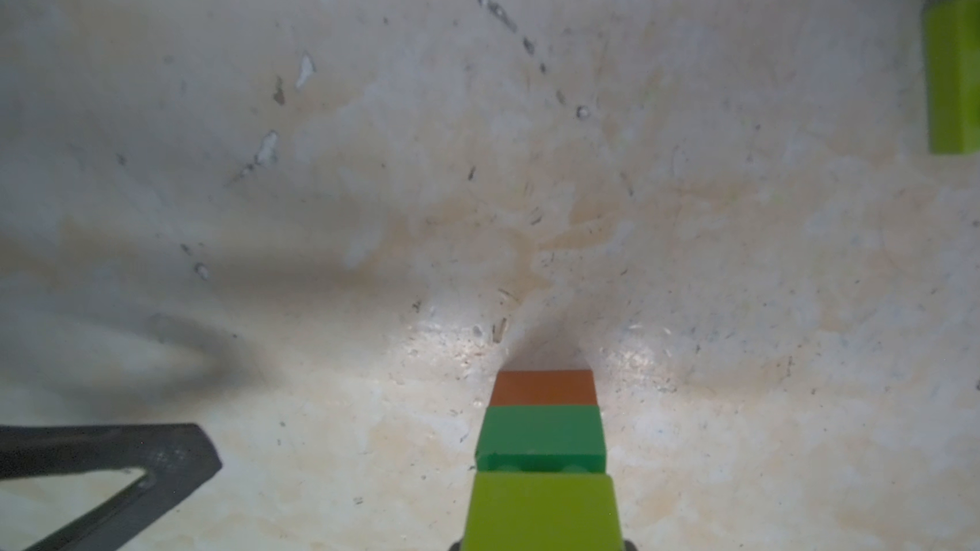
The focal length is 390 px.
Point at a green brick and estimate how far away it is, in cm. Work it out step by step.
Position in the image: (531, 439)
Edge pixels: (478, 439), (603, 439)
Span in the image = 603 - 478 = 125 px
Actual span ≈ 2.9 cm
Distance from the camera = focal length · actual span / span in the image = 390 · 2.9 / 125 = 9.0 cm
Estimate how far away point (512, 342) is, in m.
0.118
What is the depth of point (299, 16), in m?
0.088
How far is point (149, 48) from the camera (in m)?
0.091
